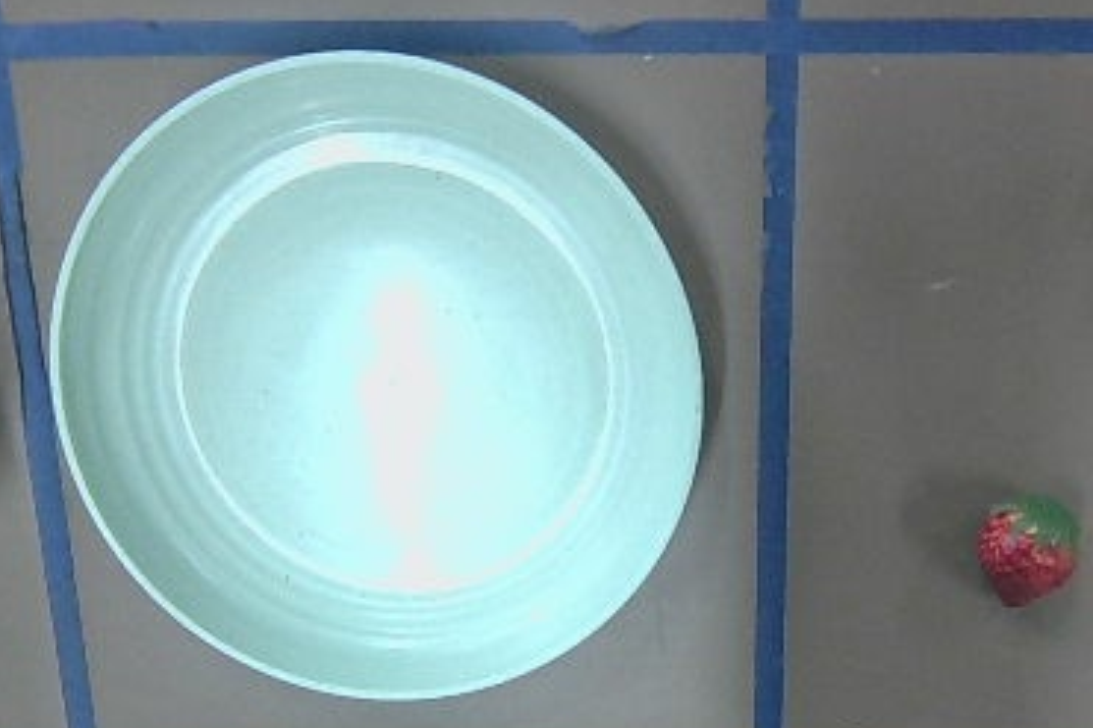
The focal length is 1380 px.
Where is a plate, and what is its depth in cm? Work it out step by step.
Location: (381, 381)
Endpoints: (54, 375), (699, 375)
Size in pixels = 699 - 54 = 645 px
Real size: about 19.5 cm
Distance = focal length * real size / size in pixels = 1380 * 19.5 / 645 = 41.7 cm
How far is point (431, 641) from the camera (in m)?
0.45
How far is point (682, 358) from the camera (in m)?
0.42
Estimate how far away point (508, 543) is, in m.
0.45
